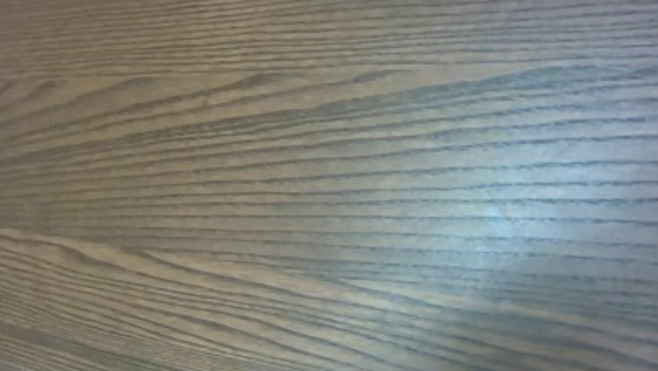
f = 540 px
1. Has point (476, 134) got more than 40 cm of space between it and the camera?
No.
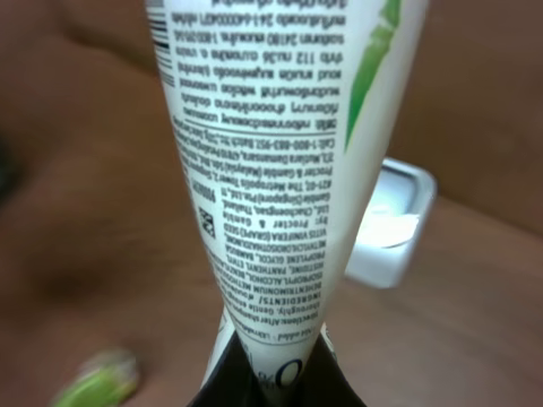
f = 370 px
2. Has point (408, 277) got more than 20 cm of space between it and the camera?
Yes.
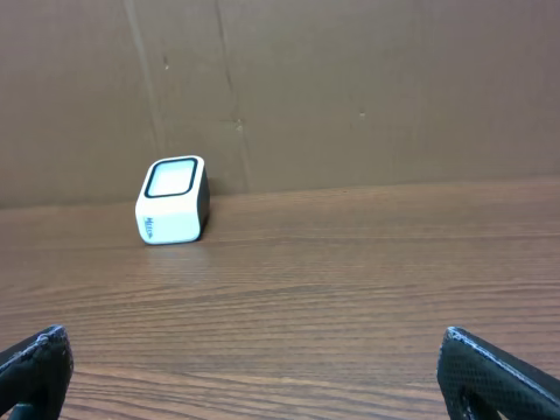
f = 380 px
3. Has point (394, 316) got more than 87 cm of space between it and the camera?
No.
